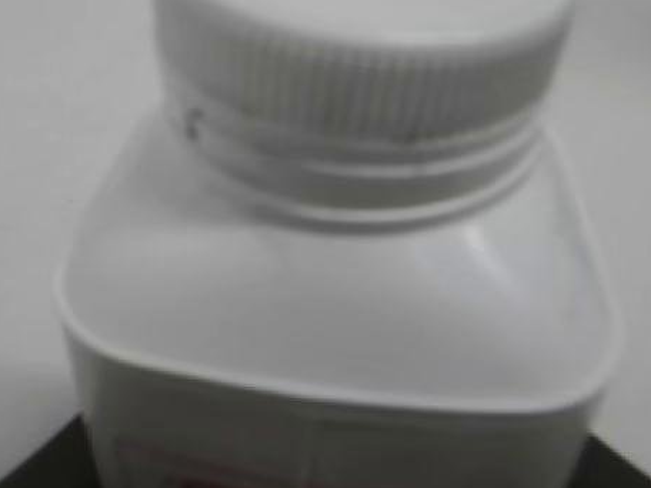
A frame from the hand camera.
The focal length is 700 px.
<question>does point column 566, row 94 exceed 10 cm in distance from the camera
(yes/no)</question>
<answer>yes</answer>
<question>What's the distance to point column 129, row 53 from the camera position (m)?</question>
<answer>0.27</answer>
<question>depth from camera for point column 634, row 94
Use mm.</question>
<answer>293</answer>
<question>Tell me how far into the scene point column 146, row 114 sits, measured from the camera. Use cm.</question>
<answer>24</answer>
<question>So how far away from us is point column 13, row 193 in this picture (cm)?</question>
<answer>20</answer>
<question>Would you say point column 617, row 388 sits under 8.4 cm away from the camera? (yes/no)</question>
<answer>no</answer>
